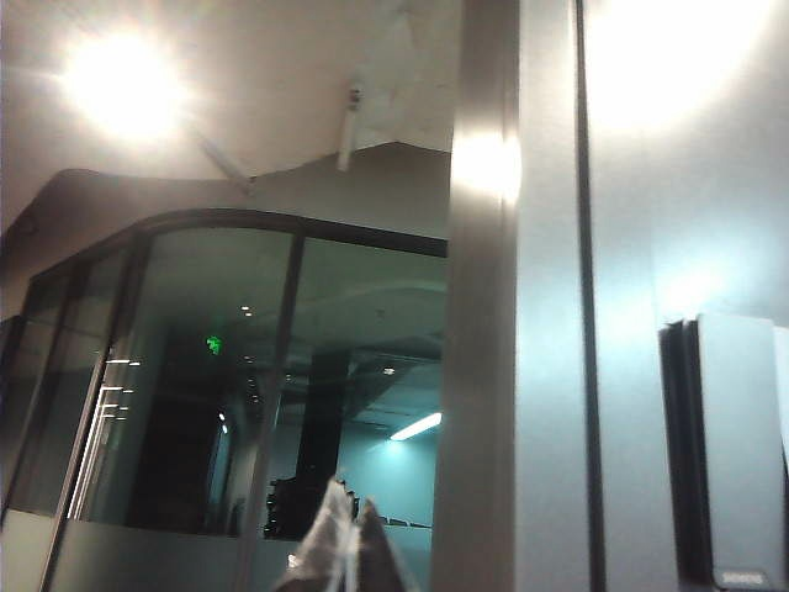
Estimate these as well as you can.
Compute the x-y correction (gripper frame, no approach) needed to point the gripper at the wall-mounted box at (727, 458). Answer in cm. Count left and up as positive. (-11.3, -5.5)
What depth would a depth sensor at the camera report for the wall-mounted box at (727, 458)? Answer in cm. 18.2
